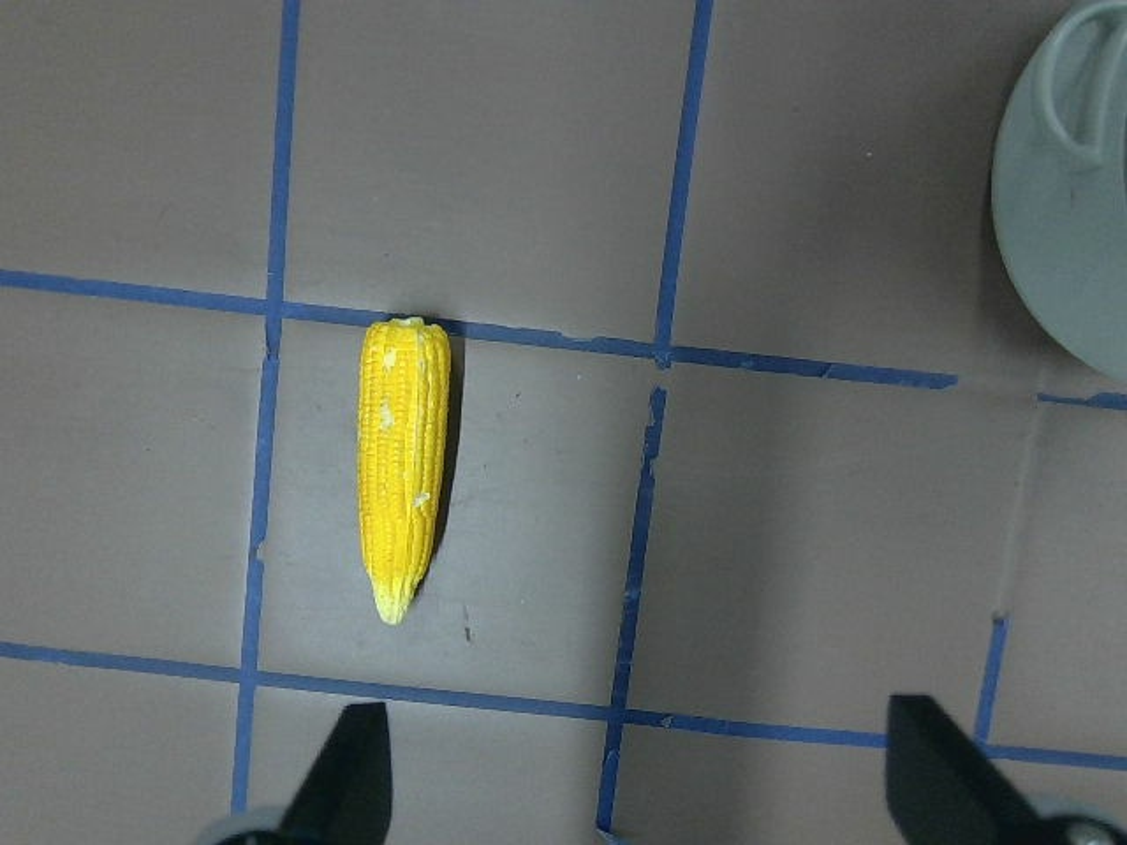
<question>For a 10 cm opening, is the corn narrow enough?</question>
<answer>yep</answer>
